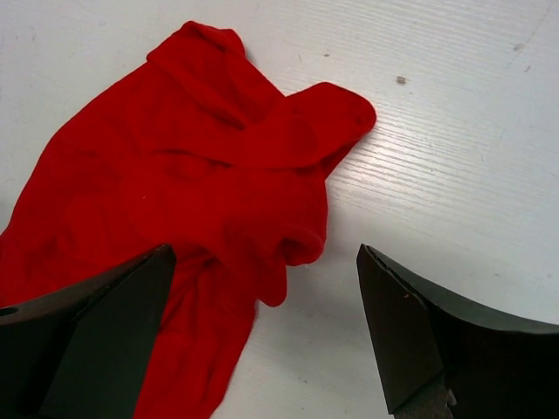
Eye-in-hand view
Depth reading at the fabric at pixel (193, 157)?
Looks like 22.8 cm.

Do I correct left or right to get aligned with the fabric?
Left.

